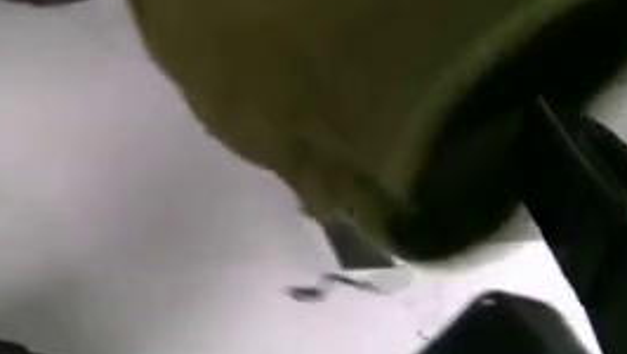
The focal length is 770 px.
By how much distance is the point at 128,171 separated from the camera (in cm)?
81.6

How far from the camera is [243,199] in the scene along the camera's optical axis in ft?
2.977

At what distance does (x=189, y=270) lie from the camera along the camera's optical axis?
0.850 m

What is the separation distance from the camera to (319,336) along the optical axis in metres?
0.946

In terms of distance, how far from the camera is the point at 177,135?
0.862 metres

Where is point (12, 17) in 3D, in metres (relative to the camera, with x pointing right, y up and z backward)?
(-0.314, 0.168, -0.754)

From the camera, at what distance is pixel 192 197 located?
0.864 metres

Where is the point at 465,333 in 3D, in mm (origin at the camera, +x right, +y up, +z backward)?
(74, -79, -411)

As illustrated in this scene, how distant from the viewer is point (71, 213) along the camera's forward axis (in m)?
0.771

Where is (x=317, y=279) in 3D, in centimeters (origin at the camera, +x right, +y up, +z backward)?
(0.1, -12.5, -95.6)

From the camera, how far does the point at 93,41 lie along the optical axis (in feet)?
2.648

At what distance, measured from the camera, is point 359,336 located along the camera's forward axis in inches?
38.65
